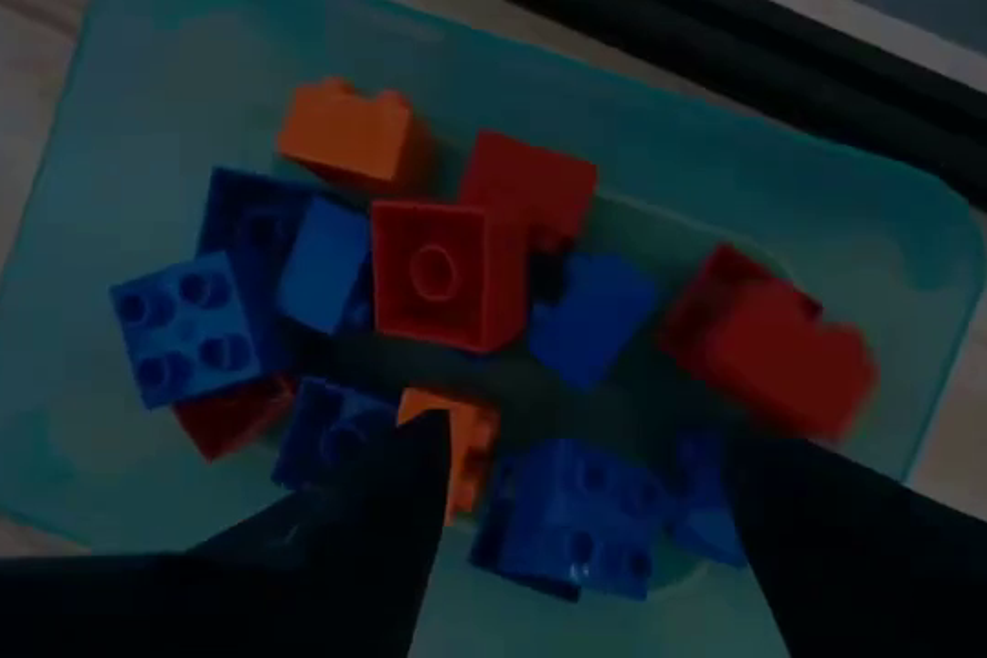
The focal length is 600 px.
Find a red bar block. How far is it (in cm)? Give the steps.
Pixel: (223, 419)
Opposite edges: (189, 433), (291, 403)
Size in the image = √((291 - 189)² + (433 - 403)²) = 106 px
True size ≈ 2.7 cm
Depth = focal length · true size / size in the image = 600 · 2.7 / 106 = 15.3 cm
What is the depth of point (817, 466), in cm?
8.1
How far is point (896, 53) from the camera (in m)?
0.163
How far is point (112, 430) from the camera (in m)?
0.184
